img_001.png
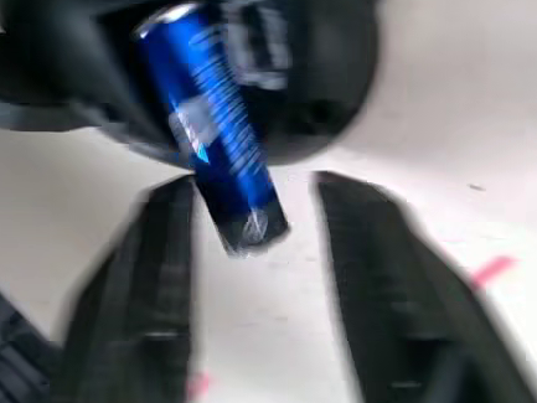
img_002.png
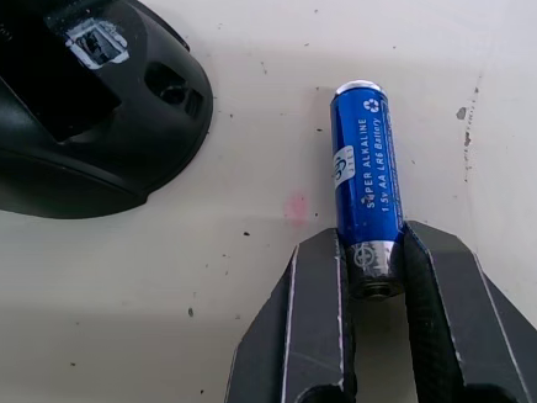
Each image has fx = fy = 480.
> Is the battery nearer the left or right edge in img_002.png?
right
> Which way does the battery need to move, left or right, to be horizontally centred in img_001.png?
right
